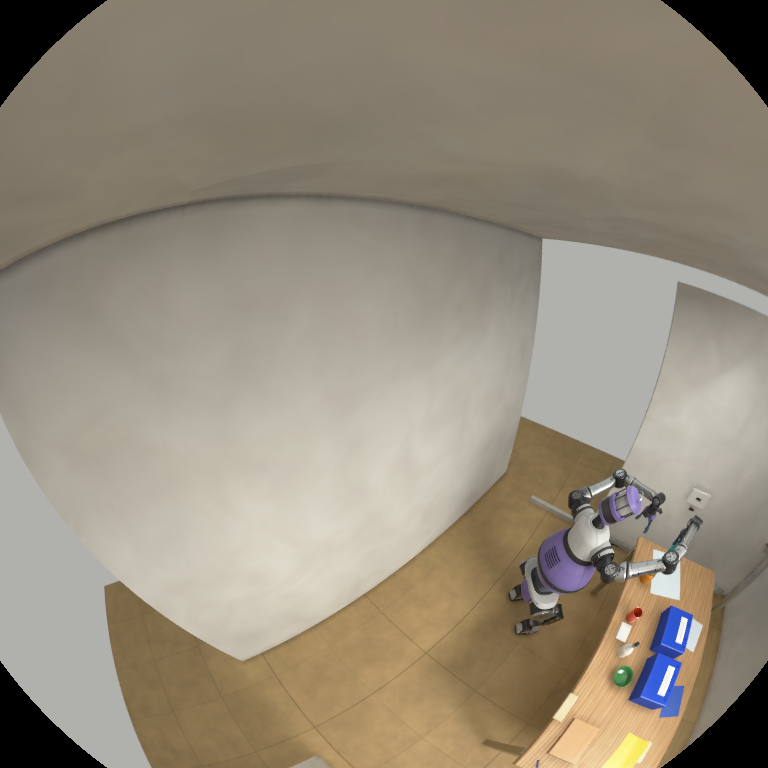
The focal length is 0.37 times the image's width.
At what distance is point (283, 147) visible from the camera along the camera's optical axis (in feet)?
1.215

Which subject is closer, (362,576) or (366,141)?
(366,141)

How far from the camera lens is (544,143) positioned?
12.46 inches

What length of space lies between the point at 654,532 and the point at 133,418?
3653 millimetres

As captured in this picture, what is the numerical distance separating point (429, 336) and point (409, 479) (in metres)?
0.884

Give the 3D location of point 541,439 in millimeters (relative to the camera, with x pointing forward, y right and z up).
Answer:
(3623, 2264, -798)

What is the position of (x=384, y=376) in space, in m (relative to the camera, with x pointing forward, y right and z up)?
(1.273, 0.002, 0.033)

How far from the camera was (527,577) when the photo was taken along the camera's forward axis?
1.357 m

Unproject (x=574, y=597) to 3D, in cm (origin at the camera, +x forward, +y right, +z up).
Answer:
(155.5, 162.1, -181.7)

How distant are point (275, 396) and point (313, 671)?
6.660 feet

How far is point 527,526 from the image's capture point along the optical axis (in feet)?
7.777

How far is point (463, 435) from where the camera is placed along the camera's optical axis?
1.989 m

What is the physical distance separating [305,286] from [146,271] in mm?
520

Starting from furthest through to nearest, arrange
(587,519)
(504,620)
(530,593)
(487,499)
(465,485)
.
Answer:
1. (487,499)
2. (465,485)
3. (504,620)
4. (530,593)
5. (587,519)

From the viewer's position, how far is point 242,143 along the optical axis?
0.313 meters

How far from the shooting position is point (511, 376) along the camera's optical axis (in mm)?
2277

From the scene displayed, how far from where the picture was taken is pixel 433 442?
1.736 metres

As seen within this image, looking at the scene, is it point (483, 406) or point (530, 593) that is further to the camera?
point (483, 406)

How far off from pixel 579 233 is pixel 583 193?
3.539 feet

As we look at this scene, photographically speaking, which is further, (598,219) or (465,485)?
(465,485)

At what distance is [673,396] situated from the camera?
4.408ft

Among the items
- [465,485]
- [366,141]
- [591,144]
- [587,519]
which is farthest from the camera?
[465,485]

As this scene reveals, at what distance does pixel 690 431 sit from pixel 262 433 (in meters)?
2.804
